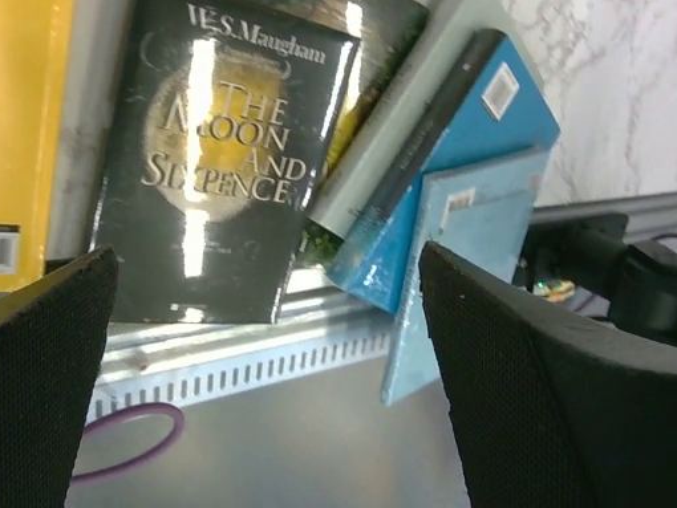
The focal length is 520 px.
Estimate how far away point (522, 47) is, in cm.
43.0
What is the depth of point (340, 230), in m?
0.39
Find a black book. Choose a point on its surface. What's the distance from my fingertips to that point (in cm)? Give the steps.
Where the fingertips would meet: pixel (264, 256), depth ≈ 14.9 cm
Black book: pixel (231, 89), depth ≈ 31.9 cm
Forward = object depth - fingertip depth = 31.9 - 14.9 = 17.0 cm
Right of the fingertips ≈ -2.2 cm
Down from the fingertips ≈ -8.1 cm
Straight-line distance = sqrt(forward^2 + right^2 + down^2) = sqrt(17.0^2 + (-2.2)^2 + (-8.1)^2) = 19.0 cm
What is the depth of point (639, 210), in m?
0.64
